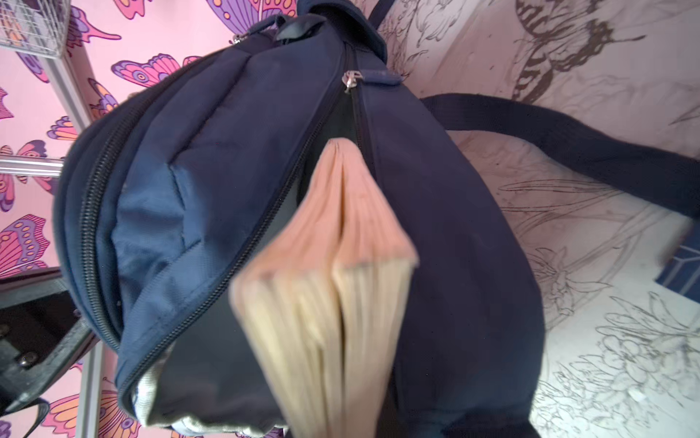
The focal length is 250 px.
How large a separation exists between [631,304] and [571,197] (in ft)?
0.204

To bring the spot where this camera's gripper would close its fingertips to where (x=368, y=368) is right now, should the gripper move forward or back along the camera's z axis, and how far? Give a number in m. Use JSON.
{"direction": "back", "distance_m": 0.031}

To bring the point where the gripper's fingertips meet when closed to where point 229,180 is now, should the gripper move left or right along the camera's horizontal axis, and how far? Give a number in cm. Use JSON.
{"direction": "left", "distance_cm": 4.9}

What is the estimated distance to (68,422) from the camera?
51.3 cm

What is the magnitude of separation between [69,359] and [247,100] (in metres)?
0.188

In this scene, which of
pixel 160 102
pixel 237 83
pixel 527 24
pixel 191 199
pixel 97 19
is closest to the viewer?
pixel 191 199

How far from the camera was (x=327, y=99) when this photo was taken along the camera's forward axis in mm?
152

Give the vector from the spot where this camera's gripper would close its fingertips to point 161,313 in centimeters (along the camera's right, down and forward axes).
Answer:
(-7.4, -1.2, 0.8)

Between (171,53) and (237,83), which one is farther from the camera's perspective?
(171,53)

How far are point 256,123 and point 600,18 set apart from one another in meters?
0.211

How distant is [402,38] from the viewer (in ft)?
0.925

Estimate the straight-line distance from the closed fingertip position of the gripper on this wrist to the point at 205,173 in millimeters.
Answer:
88

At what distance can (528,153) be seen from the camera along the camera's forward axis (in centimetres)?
17.8

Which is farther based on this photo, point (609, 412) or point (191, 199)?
point (609, 412)

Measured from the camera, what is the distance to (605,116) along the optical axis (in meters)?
0.146

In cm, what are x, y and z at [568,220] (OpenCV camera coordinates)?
(14.7, 0.4, 16.0)

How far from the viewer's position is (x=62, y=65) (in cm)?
41.4

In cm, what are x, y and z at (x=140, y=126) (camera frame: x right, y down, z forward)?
(-9.7, -3.9, 11.7)

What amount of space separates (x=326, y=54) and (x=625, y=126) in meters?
0.183

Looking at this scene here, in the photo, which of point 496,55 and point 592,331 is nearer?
point 592,331

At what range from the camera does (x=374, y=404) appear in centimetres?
6.5

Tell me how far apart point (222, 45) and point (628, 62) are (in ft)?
1.811

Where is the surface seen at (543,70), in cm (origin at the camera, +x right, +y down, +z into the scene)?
(14.0, -9.3, 17.1)

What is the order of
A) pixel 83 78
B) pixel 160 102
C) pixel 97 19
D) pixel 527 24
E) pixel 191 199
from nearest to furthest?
pixel 191 199 < pixel 160 102 < pixel 527 24 < pixel 97 19 < pixel 83 78

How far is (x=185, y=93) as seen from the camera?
0.127m

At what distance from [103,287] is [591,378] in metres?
0.272

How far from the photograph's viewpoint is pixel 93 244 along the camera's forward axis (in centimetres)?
10.7
